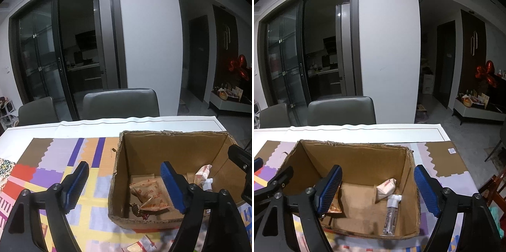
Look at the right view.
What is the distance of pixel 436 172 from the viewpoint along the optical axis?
316mm

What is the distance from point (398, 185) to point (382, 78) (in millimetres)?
1091

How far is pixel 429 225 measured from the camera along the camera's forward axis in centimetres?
18.6

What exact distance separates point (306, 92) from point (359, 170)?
148.0 centimetres

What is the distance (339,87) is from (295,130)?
9.357 ft

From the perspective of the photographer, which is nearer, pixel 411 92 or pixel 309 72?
pixel 411 92

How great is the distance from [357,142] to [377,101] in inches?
35.78

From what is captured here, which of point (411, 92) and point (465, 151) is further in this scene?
point (465, 151)

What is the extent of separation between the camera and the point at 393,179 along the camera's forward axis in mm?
248

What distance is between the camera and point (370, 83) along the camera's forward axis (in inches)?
46.67

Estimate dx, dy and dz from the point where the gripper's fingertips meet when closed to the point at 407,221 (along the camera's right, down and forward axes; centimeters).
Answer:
(4.5, 10.7, 1.5)

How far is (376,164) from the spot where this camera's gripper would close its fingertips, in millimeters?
108

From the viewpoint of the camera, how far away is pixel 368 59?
1.04m

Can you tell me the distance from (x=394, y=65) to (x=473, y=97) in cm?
169.0

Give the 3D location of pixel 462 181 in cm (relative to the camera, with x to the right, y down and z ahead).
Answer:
(25.3, 16.5, 27.2)

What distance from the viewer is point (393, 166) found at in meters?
0.23

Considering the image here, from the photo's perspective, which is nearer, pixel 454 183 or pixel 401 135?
pixel 454 183

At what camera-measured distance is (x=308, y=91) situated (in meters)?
1.29

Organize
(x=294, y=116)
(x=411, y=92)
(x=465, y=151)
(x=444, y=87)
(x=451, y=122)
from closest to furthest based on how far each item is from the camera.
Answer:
(x=411, y=92) → (x=465, y=151) → (x=294, y=116) → (x=451, y=122) → (x=444, y=87)

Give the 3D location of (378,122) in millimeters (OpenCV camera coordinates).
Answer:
(-22, -38, 1442)

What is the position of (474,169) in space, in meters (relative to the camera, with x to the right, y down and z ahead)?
(1.181, 0.514, 1.058)

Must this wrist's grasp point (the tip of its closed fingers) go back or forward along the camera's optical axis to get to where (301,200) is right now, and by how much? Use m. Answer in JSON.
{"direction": "back", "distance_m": 0.069}

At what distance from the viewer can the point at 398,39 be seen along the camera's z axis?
0.92 m

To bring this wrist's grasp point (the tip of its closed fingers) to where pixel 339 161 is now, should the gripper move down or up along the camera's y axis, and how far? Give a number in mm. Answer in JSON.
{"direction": "down", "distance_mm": 30}

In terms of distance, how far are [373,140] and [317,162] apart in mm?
244

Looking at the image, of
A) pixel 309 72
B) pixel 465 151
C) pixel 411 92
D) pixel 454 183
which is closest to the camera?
pixel 454 183

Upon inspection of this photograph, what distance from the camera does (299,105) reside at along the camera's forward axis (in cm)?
143.5
